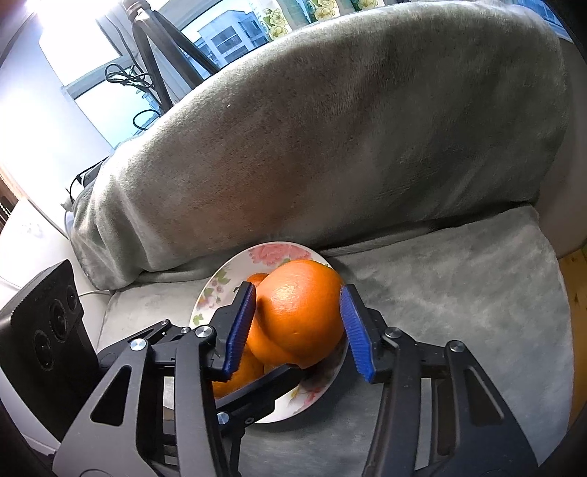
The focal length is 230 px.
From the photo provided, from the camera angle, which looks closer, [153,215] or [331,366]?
[331,366]

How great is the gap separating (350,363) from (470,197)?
17.2 cm

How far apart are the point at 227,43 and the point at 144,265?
5.247ft

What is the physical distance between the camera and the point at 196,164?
0.158 meters

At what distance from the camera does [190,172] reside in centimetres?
16.4

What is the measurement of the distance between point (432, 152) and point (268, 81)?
0.118m

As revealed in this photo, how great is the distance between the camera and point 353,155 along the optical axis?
144mm

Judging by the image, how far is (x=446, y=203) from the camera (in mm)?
161

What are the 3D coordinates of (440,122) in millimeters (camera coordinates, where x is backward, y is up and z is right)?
(-111, 70, 93)

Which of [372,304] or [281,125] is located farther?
[372,304]

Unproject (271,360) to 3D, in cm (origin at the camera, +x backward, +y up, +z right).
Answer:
(-11.3, -7.3, -1.4)

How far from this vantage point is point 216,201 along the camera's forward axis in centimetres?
18.5

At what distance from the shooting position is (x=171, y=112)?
0.137 metres

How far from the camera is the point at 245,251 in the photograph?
0.800 ft

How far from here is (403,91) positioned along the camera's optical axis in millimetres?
103

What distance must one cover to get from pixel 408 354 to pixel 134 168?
239 millimetres

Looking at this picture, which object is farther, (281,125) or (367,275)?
(367,275)

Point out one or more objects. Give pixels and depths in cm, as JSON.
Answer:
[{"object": "big orange", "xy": [304, 312], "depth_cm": 11.4}, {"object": "plate", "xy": [219, 282], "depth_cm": 24.4}]
